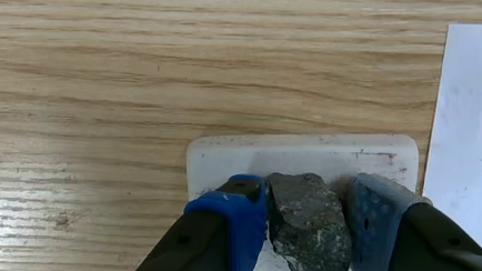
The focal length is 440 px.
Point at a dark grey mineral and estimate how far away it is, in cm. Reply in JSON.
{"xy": [310, 236], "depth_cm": 12.0}
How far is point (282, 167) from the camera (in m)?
0.117
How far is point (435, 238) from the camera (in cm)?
9.9
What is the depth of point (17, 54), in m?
0.115
